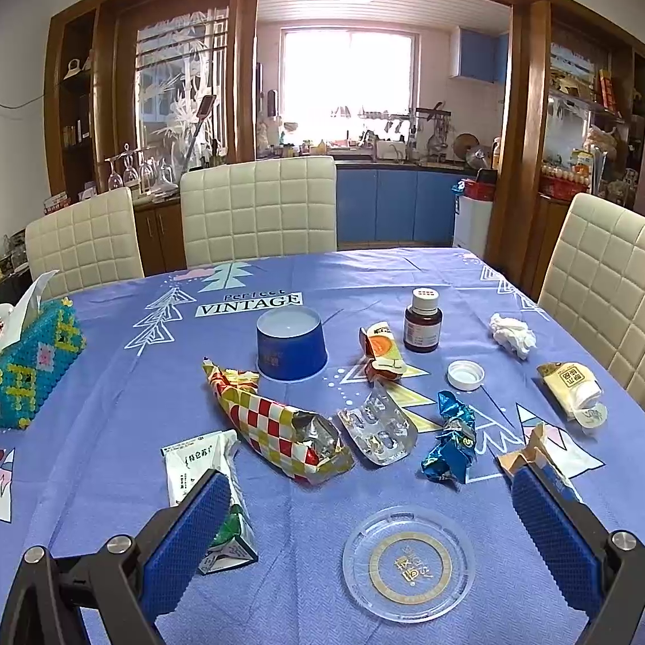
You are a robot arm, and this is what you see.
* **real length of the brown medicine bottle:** 76 millimeters
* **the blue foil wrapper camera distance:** 263 millimeters
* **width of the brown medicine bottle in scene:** 43 millimeters
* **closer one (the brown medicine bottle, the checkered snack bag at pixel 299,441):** the checkered snack bag
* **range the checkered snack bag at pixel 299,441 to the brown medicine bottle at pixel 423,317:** 213 millimeters
